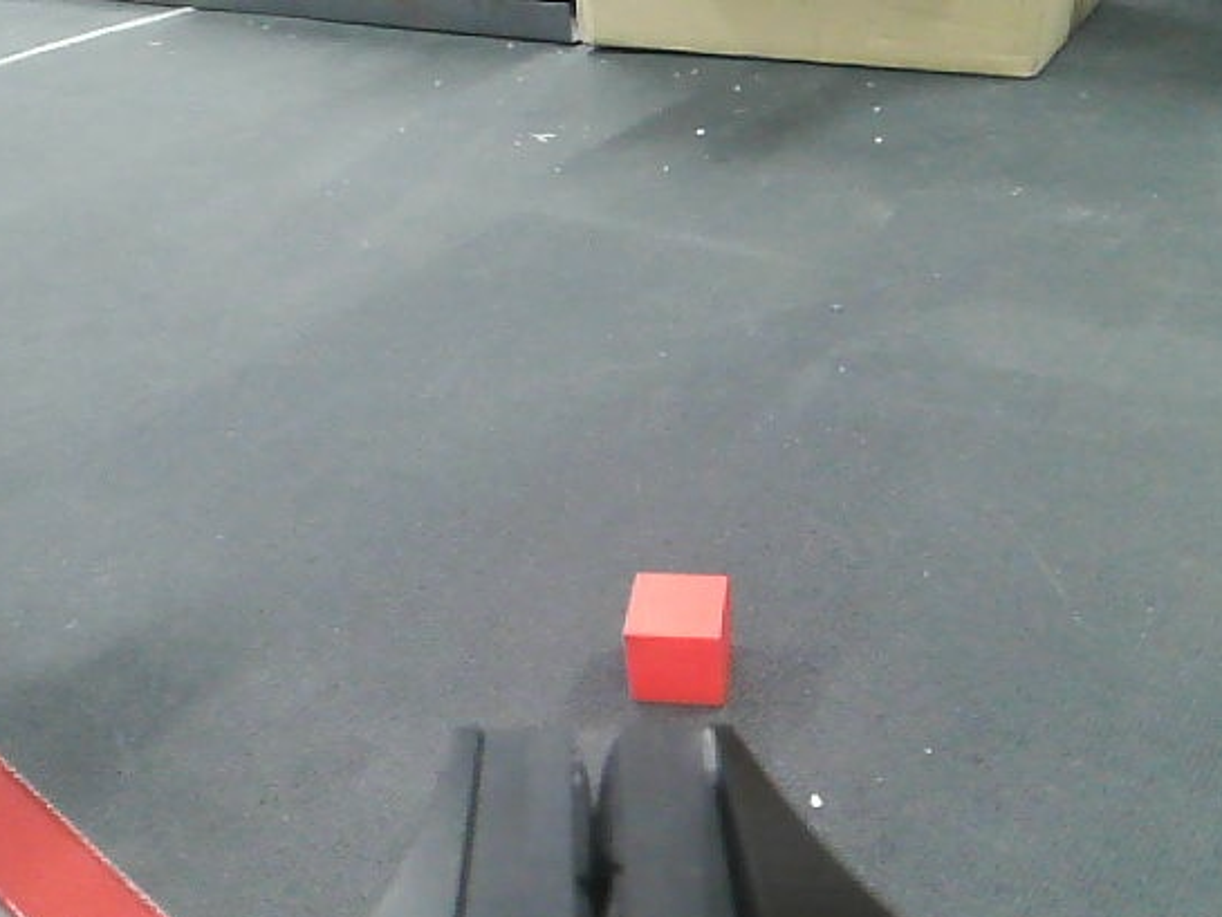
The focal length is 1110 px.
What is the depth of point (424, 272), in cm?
73.8
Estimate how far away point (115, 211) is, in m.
0.895
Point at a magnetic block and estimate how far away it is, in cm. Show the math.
Location: (680, 615)
Edges: (677, 575), (677, 702)
Size in pixels = 702 - 575 = 127 px
Physical size ≈ 4.7 cm
Distance from the camera = focal length * physical size / size in pixels = 1110 * 4.7 / 127 = 41.1 cm
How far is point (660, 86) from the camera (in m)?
0.982
